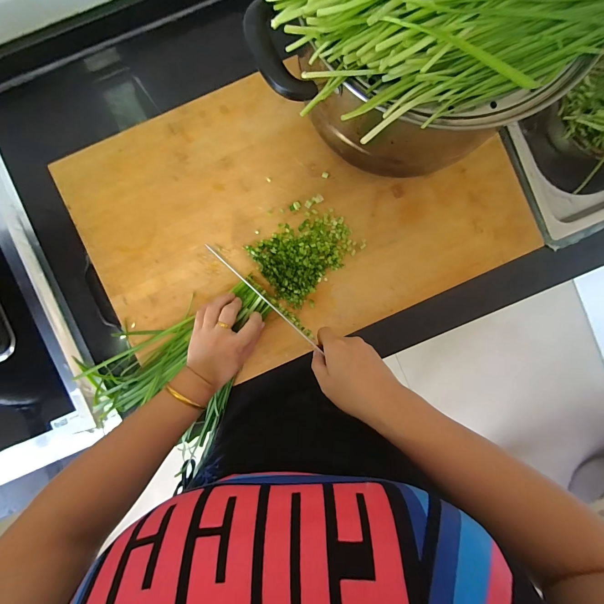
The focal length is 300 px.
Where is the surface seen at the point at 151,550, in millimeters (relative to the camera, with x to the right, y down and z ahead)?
(-84, 139, 170)

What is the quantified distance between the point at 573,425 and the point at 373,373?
4.918ft

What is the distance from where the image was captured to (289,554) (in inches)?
6.40

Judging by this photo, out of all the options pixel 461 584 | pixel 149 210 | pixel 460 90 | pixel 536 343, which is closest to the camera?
pixel 461 584

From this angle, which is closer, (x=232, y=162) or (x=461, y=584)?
(x=461, y=584)

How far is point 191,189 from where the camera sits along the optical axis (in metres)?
0.421

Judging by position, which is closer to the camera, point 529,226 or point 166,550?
point 166,550

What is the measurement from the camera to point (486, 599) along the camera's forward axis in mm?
146

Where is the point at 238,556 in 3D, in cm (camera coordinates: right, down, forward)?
(-3.4, 13.6, 16.3)

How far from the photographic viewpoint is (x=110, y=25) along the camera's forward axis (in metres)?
0.445

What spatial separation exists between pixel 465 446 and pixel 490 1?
0.345 meters

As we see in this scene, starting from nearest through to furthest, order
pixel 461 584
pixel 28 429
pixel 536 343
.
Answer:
1. pixel 461 584
2. pixel 28 429
3. pixel 536 343

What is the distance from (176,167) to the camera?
0.418m

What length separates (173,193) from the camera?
0.418 m

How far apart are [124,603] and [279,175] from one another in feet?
1.415

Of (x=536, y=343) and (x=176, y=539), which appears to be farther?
(x=536, y=343)

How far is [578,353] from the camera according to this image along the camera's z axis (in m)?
1.219

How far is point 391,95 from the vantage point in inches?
9.84

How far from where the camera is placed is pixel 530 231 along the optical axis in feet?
1.401

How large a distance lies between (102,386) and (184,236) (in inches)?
9.70

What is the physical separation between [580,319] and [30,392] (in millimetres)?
1727

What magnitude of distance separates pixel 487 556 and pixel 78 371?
0.506m

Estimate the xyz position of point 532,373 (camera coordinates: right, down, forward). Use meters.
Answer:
(1.009, 0.312, 1.336)
